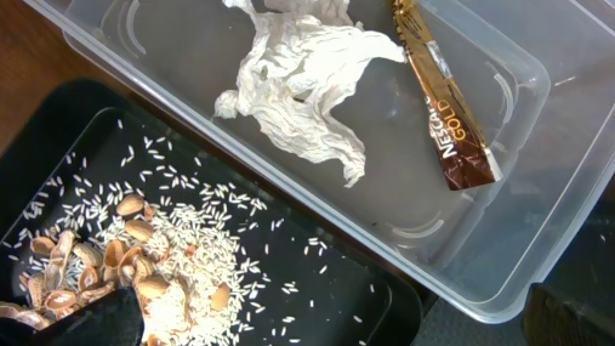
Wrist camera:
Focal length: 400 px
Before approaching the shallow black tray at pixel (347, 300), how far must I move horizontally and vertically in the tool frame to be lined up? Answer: 0.9 centimetres right / 13.9 centimetres down
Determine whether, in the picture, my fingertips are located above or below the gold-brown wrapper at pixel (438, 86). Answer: Below
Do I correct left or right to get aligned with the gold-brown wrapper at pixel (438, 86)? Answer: Right
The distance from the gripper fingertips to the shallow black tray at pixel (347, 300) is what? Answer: 20.0 centimetres
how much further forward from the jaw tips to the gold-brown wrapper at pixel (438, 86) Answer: 19.8 centimetres
